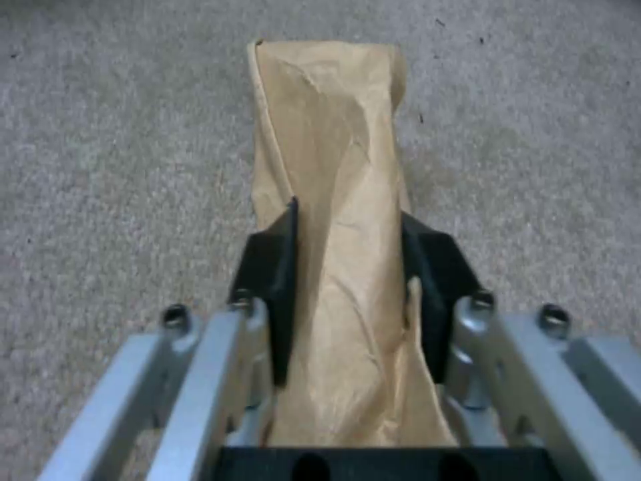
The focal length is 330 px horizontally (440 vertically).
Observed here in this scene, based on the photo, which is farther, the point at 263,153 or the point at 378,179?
the point at 263,153

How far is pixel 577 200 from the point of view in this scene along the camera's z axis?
0.200 meters

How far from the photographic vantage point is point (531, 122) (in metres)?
0.229

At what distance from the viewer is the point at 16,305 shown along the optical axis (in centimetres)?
11.5

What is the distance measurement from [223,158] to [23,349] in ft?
0.310

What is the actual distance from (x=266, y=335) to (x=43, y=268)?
0.102 metres

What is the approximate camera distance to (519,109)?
23.3 centimetres

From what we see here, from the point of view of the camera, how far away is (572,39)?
0.996 ft

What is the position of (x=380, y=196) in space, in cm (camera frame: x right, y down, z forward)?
(2.0, -1.1, 10.8)

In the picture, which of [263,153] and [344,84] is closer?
[344,84]

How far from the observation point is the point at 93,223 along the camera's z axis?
134mm

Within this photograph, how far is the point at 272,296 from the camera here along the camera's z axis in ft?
0.270

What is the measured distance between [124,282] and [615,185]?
292 millimetres

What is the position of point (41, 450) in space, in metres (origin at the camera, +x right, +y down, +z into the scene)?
(-0.087, 0.049, 0.100)

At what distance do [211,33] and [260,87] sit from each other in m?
0.088

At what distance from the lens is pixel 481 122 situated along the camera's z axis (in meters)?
0.218

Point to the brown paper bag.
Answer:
(333, 201)

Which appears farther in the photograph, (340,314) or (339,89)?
(339,89)
